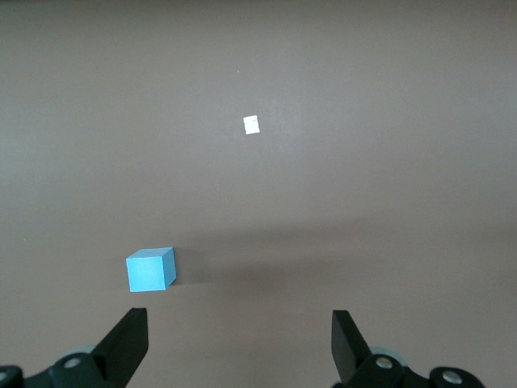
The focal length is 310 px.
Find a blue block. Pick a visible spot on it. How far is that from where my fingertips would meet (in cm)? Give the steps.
Where the fingertips would meet: at (241, 315), depth ≈ 16.4 cm
Blue block: at (151, 267), depth ≈ 52.0 cm
Forward = object depth − fingertip depth = 52.0 − 16.4 = 35.6 cm
Right of the fingertips ≈ -17.2 cm
Down from the fingertips ≈ 5.4 cm
Total distance = √(forward² + right² + down²) = √(35.6² + (-17.2)² + 5.4²) = 39.9 cm
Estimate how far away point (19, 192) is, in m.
0.574
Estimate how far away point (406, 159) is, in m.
0.541
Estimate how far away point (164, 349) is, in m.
0.604
